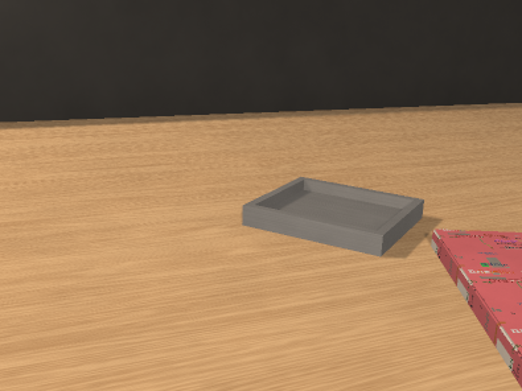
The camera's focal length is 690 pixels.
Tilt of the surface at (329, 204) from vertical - 90°
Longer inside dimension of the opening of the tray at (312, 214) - 9.0 centimeters
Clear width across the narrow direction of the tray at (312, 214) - 8.0 centimeters
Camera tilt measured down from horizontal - 17°
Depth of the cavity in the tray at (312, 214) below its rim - 0.9 centimeters
